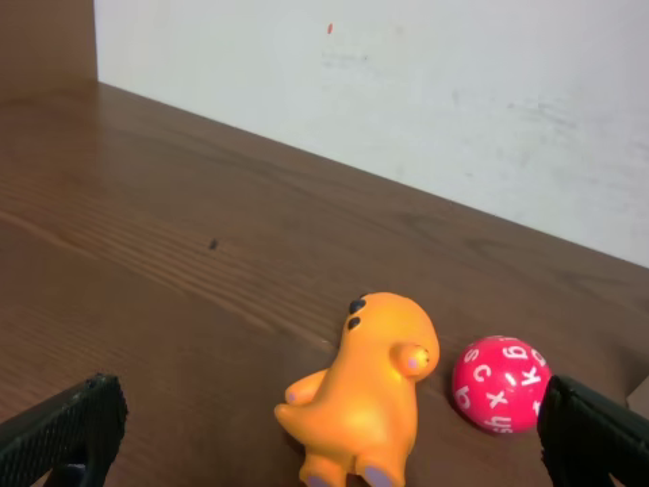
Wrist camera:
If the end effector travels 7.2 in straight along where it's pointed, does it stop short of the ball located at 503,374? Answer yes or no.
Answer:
No.
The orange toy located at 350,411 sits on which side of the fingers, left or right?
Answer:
Right.
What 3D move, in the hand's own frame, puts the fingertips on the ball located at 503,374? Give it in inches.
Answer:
4.5 in to the right, 5.0 in down, 5.8 in forward.
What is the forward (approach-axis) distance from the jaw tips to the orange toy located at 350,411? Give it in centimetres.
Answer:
9.1 cm.
